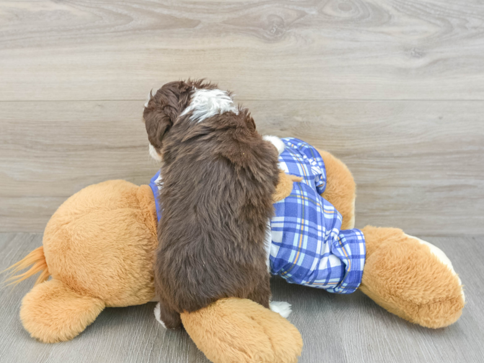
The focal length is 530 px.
Looking at this photo, what's the depth of the puppy at (209, 199), in meters?
0.562 m.
The spot at (388, 130) and the blue plaid shirt at (308, 228): which one is nearer to the camera?
The blue plaid shirt at (308, 228).
How much distance separates the camera from the spot at (143, 39), in meters?
0.736 m.
Checking: how far is the puppy at (209, 199) from the blue plaid shirt at (308, 228), in meters?
0.144 m.
Give the depth of the spot at (367, 51) relative to the camera. Give it in meters.
0.734 m.
What's the depth to the spot at (33, 42), in meters?
0.750 m.
what is distance between the spot at (367, 51) and the spot at (33, 42)
Give it in meters.
0.473 m.
How far is the spot at (388, 130) away from the spot at (143, 39), in meters?
0.380 m.
